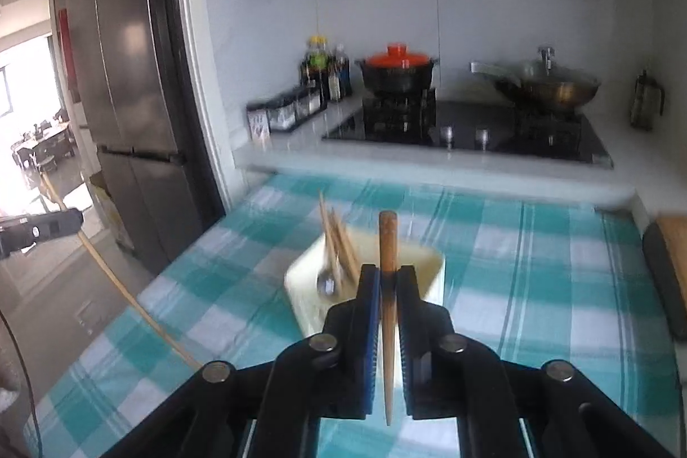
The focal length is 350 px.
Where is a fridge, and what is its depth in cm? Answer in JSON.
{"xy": [127, 53], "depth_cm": 84.9}
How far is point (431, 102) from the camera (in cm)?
107.1
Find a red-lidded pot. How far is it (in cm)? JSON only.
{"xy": [399, 71], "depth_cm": 92.6}
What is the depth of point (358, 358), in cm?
7.4
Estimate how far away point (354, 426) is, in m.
0.325
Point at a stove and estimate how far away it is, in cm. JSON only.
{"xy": [427, 121], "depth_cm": 100.2}
